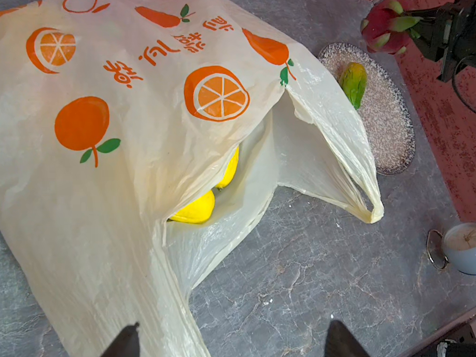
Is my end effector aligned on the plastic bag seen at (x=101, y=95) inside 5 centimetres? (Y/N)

N

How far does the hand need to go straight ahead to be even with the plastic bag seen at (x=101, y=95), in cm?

The plastic bag seen at (x=101, y=95): 17.4 centimetres.

